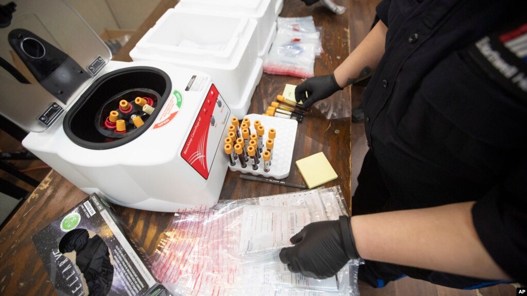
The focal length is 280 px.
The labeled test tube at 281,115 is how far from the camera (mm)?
The camera is 675 millimeters from the labeled test tube at 281,115.
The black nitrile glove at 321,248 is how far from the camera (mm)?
The camera is 439 millimeters from the black nitrile glove at 321,248.
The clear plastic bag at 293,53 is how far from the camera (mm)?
The camera is 790 millimeters from the clear plastic bag at 293,53.
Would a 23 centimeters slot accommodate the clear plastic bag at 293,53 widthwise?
Yep
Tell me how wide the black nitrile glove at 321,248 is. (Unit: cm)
I'd say 9.0 centimeters.
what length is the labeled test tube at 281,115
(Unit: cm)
8.6 centimeters.
